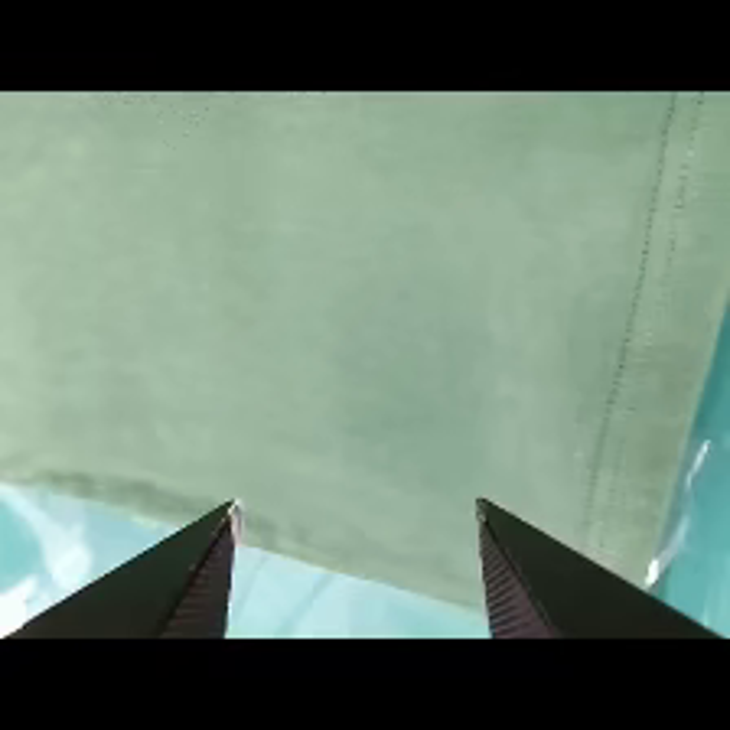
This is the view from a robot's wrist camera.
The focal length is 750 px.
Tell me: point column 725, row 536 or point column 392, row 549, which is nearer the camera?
point column 725, row 536
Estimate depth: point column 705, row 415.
205 millimeters
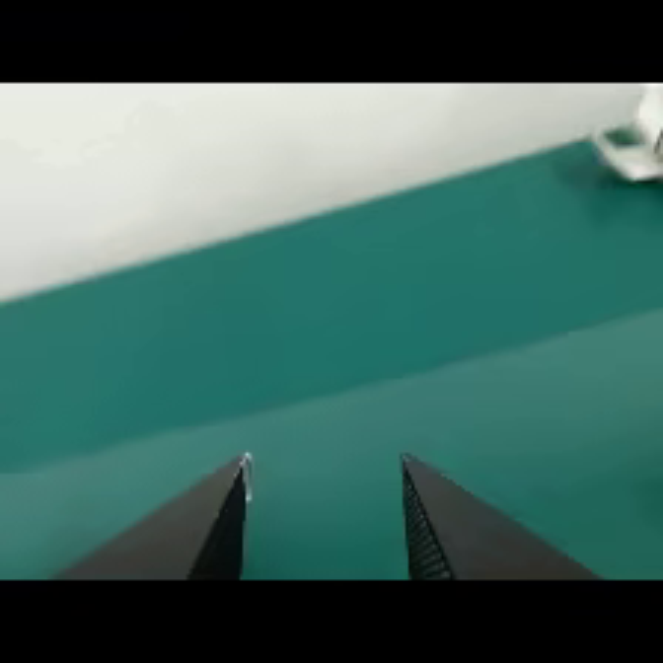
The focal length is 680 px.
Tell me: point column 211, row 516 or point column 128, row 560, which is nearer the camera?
point column 128, row 560
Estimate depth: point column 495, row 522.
130 millimeters
